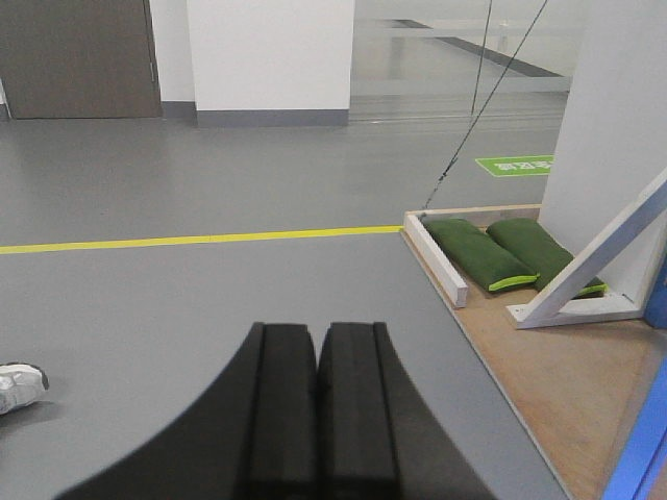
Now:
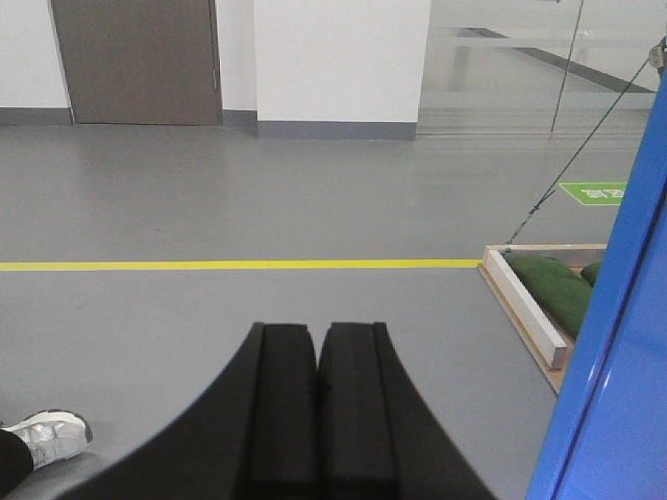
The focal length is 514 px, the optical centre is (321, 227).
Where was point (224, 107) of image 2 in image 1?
[163, 99]
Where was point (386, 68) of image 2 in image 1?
[317, 58]
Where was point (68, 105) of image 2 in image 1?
[3, 102]
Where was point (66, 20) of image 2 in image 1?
out of view
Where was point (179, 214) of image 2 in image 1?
[122, 198]
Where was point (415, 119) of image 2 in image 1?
[347, 106]
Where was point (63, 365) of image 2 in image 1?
[16, 332]
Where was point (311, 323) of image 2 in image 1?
[249, 284]
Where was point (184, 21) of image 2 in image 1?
[119, 15]
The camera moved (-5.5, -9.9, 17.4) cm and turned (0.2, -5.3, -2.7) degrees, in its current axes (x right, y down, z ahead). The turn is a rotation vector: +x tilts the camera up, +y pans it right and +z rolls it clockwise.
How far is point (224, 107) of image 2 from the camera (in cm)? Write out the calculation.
Match in image 1: (163, 99)
Lens distortion: small
With the camera's turn undone = (163, 99) rotated by (-0.2, 5.3, 2.7) degrees = (220, 98)
Shift in y = 98 - 107 = -9 px, too small to triangulate
Estimated depth: about 327.9 cm
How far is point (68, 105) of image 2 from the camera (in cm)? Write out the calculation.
Match in image 1: (3, 102)
Lens distortion: small
With the camera's turn undone = (3, 102) rotated by (-0.2, 5.3, 2.7) degrees = (71, 97)
Shift in y = 97 - 105 = -8 px, too small to triangulate
Estimated depth: about 325.8 cm
